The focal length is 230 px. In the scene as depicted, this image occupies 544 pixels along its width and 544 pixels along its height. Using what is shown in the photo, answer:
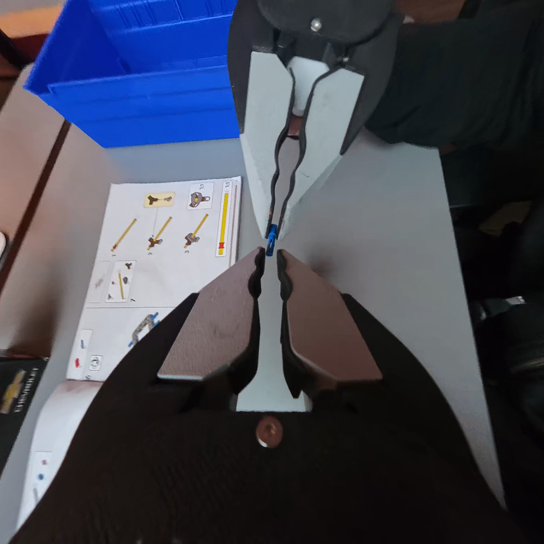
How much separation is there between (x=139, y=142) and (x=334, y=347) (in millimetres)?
427

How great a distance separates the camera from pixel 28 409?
26.1 cm

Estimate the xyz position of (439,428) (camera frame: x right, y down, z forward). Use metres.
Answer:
(0.040, 0.037, 0.054)

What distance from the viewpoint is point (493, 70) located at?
0.236 m

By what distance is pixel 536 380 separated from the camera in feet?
0.655

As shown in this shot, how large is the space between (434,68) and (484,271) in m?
0.240

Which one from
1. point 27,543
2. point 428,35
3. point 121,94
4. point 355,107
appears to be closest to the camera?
point 27,543

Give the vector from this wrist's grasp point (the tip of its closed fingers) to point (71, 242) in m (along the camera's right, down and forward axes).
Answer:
(-0.284, -0.026, 0.171)

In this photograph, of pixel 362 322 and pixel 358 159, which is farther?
pixel 358 159

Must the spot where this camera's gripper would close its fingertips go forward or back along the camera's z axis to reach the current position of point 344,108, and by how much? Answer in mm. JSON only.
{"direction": "back", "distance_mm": 23}

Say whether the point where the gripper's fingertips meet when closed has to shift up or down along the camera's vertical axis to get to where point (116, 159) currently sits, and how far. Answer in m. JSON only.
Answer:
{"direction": "up", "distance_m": 0.163}

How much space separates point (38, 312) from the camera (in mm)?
297

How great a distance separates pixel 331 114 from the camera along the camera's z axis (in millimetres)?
130

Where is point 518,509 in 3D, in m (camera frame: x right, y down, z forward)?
(0.214, 0.207, 0.199)

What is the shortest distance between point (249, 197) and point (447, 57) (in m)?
0.249

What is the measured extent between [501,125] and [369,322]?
1.170 feet

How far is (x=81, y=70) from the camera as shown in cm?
34.0

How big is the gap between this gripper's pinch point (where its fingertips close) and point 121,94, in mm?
298

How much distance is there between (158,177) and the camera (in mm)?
338

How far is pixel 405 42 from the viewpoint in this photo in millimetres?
224

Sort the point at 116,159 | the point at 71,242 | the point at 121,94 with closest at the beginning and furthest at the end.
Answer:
the point at 121,94
the point at 71,242
the point at 116,159

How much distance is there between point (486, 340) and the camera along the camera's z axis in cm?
23.7

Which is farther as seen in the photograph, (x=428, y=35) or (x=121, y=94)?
(x=121, y=94)

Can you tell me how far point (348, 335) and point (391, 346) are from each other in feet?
0.044

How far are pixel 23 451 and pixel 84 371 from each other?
0.099 metres

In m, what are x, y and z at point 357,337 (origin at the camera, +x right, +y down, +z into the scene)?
(0.029, 0.022, 0.076)

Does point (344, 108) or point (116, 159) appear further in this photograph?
point (116, 159)
